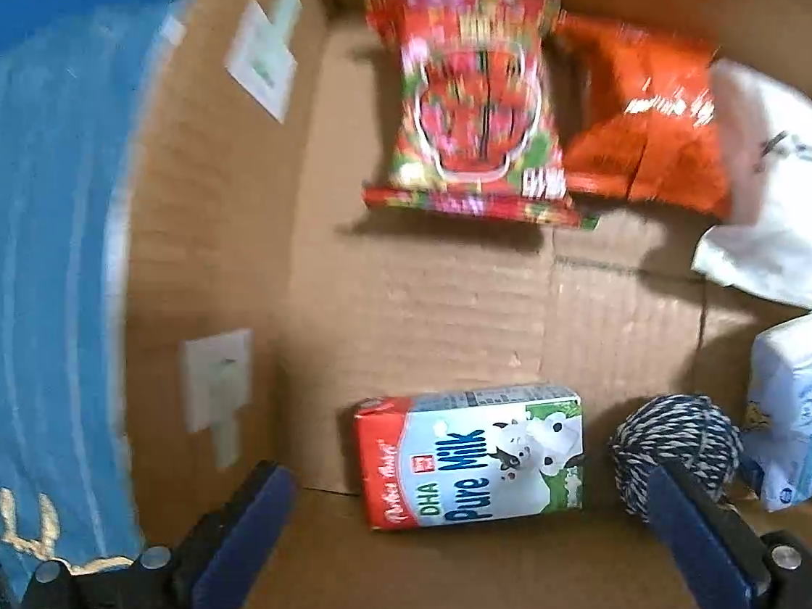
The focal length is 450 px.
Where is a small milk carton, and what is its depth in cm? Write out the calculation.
Location: (462, 457)
Endpoints: (361, 466), (582, 445)
Size in the image = √((582 − 361)² + (466 − 445)²) = 222 px
Physical size ≈ 8.7 cm
Distance from the camera = focal length × physical size ÷ size in the image = 450 × 8.7 ÷ 222 = 17.6 cm
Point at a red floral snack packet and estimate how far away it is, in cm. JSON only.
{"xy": [478, 146], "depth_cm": 15.8}
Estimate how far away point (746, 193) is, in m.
0.155
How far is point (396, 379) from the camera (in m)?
0.194
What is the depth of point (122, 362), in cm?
8.6
